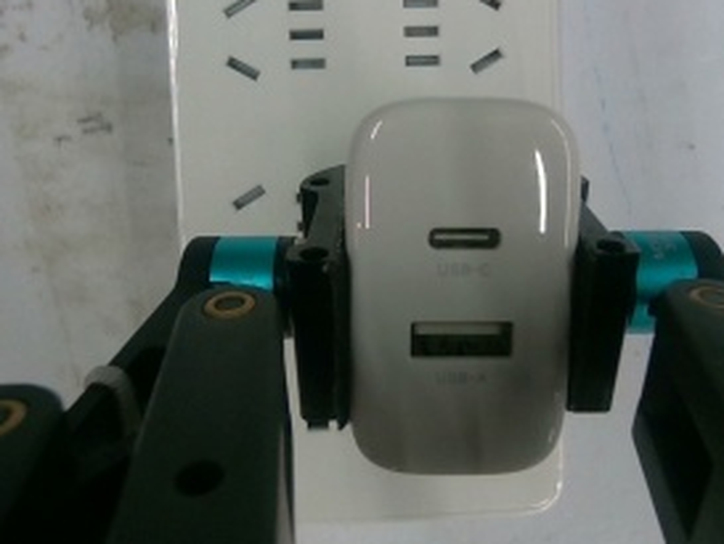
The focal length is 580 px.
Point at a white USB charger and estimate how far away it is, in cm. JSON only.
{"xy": [460, 311], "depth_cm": 9.0}
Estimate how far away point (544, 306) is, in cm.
8.9
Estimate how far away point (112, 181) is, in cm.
15.5
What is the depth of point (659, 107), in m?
0.156
